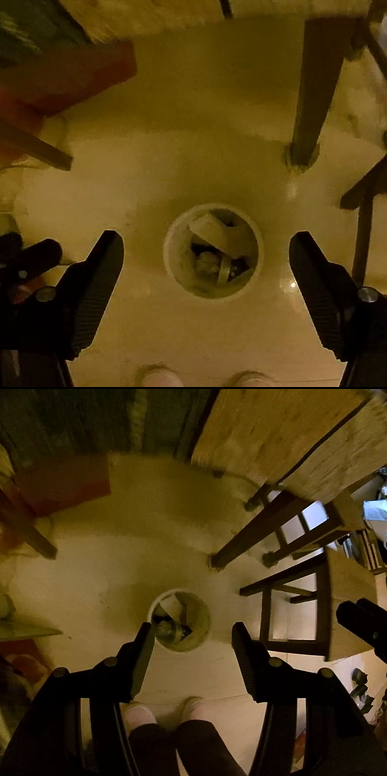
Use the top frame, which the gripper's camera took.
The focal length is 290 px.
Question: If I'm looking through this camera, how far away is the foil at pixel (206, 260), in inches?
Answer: 23.0 inches

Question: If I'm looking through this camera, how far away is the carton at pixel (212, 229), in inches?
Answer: 21.5 inches

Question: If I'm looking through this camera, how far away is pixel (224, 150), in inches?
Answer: 27.1 inches

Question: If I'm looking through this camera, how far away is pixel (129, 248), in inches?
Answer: 27.5 inches

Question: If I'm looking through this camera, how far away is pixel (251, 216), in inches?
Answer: 25.3 inches

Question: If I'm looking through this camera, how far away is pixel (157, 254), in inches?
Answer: 26.7 inches

